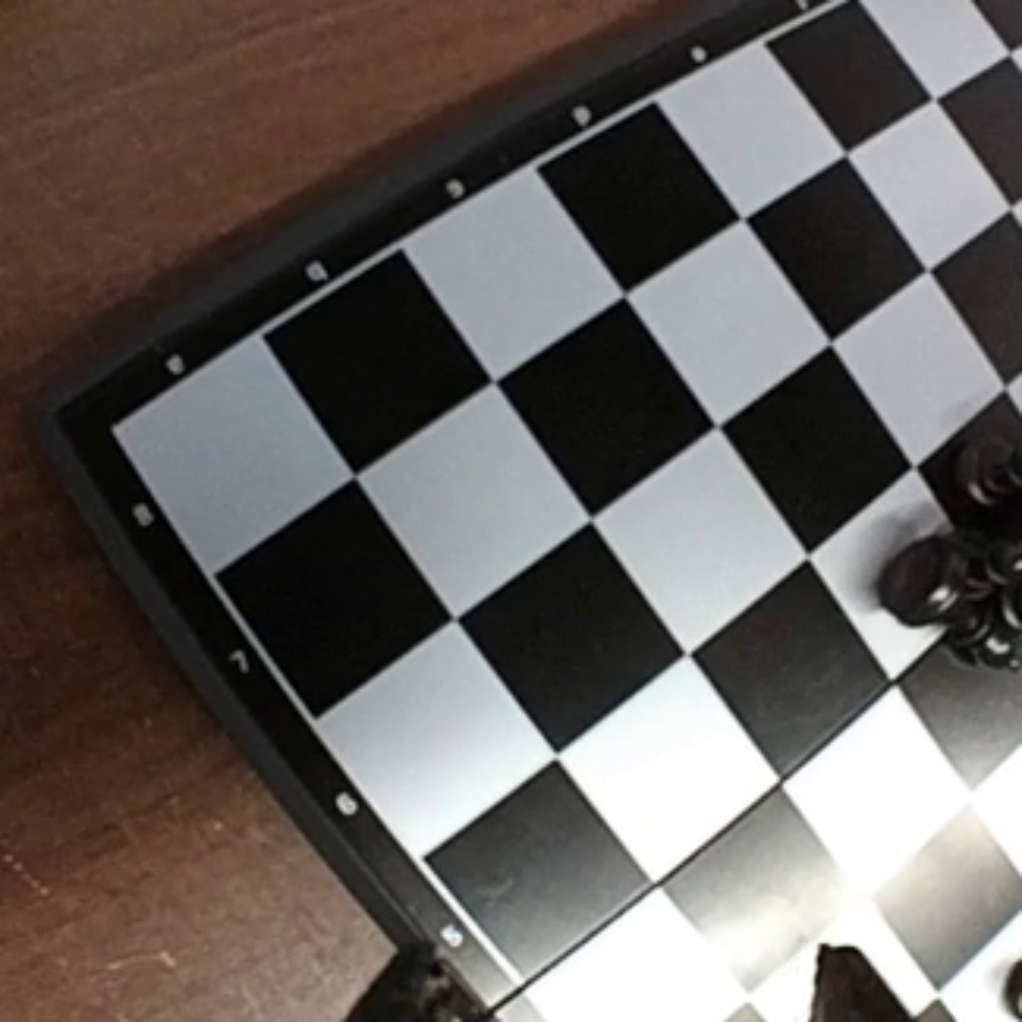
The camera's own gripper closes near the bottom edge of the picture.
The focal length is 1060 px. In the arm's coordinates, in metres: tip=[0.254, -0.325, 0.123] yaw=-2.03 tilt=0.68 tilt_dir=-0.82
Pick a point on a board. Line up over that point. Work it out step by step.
Board: pixel (507, 501)
Where the gripper would land: (489, 838)
Error right in the image ≈ 0.003 m
Error up in the image ≈ 0.063 m
Image right, in the arm's axes = (cos(yaw), sin(yaw)) = (cos(-2.03), sin(-2.03)) = (-0.443, -0.896)
Image up, in the arm's axes = (-sin(yaw), cos(yaw)) = (0.896, -0.443)
Move = error right · image right + error up · image up = 0.003 · (-0.443, -0.896) + 0.063 · (0.896, -0.443) = (0.055, -0.031) m
Target = tip + move = (0.254, -0.325) + (0.055, -0.031) = (0.309, -0.356) m
Distance to move = √(0.055² + (-0.031)²) = 0.063 m
Already lined up (within 0.02 m)? 0.063 ≥ 0.02, so no
